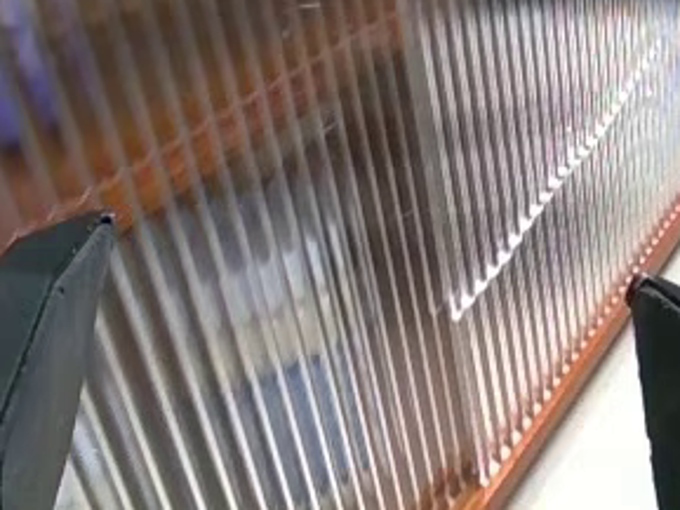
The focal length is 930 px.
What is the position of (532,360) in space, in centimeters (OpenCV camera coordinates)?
(6.2, 3.4, 30.2)

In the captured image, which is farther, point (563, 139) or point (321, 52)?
point (563, 139)

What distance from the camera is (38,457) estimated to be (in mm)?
80

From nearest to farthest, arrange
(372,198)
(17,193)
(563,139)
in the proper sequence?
(17,193), (372,198), (563,139)

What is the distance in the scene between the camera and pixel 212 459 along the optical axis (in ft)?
0.62

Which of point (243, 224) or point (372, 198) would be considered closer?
point (243, 224)

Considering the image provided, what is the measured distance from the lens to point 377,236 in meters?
0.22

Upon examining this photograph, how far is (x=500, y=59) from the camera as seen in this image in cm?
25.7

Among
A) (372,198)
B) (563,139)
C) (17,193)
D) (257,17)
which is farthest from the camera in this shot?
(563,139)

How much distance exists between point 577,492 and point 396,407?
0.308ft

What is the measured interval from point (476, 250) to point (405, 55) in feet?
0.21

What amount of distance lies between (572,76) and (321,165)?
0.416 ft

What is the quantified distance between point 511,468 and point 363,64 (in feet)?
0.48

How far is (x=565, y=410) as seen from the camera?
0.32 meters

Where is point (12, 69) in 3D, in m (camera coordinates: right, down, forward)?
(-0.050, -0.029, 0.140)

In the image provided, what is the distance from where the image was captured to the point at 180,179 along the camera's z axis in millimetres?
171

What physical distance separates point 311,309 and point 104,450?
0.06 meters

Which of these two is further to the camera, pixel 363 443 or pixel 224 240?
pixel 363 443

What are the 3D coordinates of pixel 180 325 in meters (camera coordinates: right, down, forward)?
(-0.030, 0.013, 0.177)

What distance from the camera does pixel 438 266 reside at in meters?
0.25

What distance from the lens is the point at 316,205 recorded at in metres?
0.20

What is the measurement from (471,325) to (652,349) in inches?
6.33

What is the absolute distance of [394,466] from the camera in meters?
0.24
